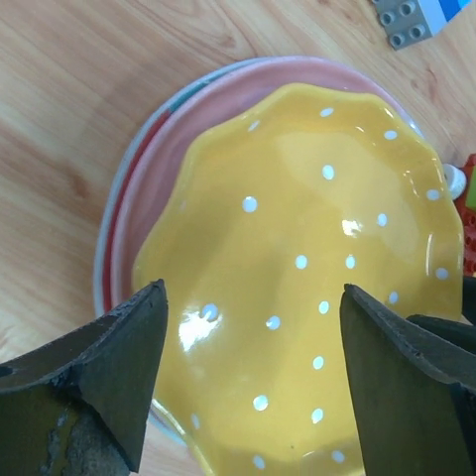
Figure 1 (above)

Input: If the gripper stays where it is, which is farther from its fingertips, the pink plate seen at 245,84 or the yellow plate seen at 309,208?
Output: The pink plate
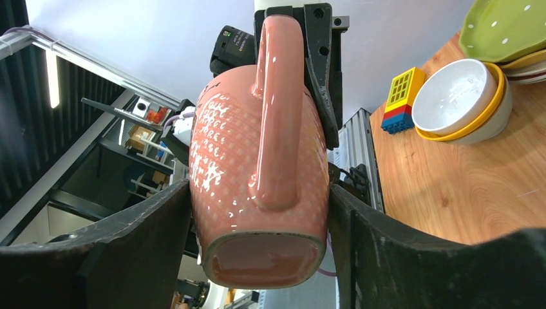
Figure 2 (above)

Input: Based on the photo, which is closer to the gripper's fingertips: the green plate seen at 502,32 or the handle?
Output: The handle
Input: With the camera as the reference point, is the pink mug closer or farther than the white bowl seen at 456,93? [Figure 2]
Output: Closer
